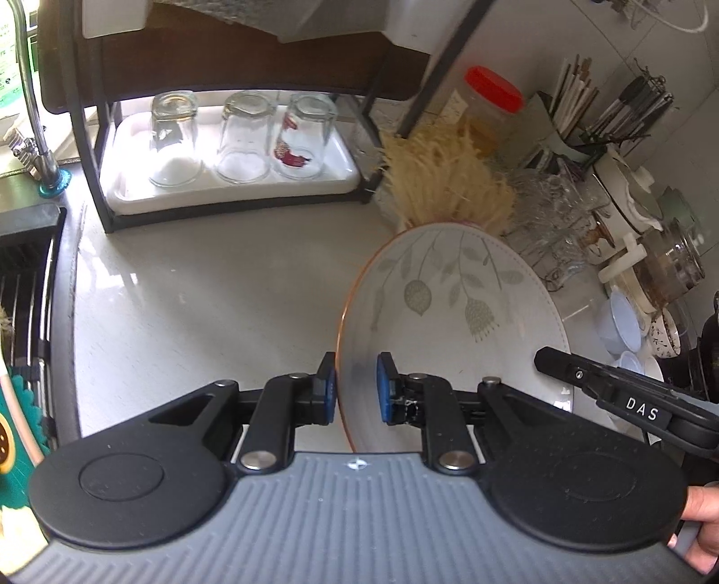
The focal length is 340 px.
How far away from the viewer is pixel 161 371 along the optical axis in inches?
8.75

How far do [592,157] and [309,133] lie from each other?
548 millimetres

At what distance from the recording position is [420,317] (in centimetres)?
19.7

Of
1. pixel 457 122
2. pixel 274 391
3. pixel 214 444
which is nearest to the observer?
pixel 214 444

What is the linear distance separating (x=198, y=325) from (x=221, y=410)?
0.653ft

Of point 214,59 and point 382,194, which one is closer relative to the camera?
point 214,59

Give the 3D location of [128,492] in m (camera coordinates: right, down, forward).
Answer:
(-0.042, 0.038, 0.041)

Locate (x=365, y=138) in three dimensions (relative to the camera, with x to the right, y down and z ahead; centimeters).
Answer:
(0.8, -17.2, 38.2)

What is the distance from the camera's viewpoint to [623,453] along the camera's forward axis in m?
0.048

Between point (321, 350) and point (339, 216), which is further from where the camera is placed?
point (339, 216)

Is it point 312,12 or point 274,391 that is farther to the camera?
point 312,12

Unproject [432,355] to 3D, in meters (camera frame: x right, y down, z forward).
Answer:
(0.043, 0.045, 0.195)

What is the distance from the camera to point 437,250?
0.659 feet

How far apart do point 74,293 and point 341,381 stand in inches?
10.00

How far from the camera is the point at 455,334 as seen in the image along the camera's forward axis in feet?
0.675

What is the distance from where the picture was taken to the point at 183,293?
0.850ft

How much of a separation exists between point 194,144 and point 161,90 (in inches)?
3.05

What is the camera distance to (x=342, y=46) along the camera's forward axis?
272 mm

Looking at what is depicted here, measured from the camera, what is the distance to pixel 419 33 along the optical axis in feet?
0.700

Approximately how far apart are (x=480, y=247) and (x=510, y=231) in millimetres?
282

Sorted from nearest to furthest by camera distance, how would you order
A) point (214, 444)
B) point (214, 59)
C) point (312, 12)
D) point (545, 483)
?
point (545, 483) < point (214, 444) < point (312, 12) < point (214, 59)

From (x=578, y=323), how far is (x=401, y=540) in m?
0.541

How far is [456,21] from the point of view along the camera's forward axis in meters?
0.203
